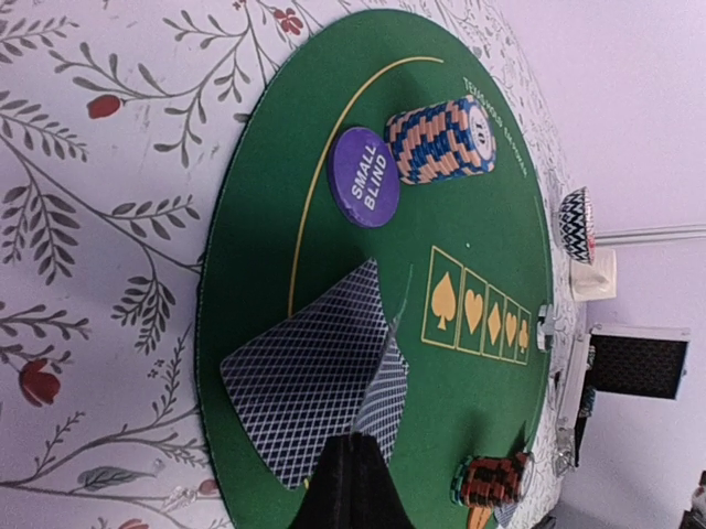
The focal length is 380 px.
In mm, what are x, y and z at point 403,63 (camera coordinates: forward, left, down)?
(205, -32, -119)

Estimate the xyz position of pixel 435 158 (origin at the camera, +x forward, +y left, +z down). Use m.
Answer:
(0.172, -0.041, -0.049)

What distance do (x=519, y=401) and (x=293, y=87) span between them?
0.353 meters

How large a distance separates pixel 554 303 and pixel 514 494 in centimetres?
34.0

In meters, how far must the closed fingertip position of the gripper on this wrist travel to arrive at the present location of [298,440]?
0.041

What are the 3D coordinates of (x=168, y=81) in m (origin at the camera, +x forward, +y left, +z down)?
(0.104, 0.060, -0.059)

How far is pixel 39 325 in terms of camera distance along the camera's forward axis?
74 millimetres

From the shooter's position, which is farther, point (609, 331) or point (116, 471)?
point (609, 331)

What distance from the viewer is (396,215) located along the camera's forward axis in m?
0.189

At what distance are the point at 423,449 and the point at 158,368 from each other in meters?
0.163

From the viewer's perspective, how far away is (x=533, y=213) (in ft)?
1.314

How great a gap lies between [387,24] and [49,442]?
253 millimetres

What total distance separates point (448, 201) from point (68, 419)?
0.740 ft

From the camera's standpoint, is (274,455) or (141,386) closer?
(141,386)

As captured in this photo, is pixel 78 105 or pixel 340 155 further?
pixel 340 155

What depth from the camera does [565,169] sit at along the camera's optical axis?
0.644m

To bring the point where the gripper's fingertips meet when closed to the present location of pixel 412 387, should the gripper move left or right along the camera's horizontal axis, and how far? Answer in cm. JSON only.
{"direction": "right", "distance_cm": 3.3}

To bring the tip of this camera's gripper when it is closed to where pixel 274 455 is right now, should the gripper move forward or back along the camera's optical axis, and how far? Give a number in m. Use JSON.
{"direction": "forward", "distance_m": 0.029}

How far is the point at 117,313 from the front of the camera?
9.1cm

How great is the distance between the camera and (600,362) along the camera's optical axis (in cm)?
64.8

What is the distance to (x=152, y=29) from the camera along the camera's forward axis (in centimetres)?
9.8

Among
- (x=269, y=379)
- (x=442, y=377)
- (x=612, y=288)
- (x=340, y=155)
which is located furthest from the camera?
(x=612, y=288)

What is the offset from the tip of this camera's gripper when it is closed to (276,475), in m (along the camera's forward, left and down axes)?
(0.029, 0.028, 0.028)

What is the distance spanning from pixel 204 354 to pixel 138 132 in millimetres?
72

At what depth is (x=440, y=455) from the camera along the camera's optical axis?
0.709ft

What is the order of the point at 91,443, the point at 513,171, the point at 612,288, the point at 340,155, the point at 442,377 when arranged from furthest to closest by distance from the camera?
the point at 612,288 → the point at 513,171 → the point at 442,377 → the point at 340,155 → the point at 91,443

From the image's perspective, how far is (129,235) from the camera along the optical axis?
0.314 ft
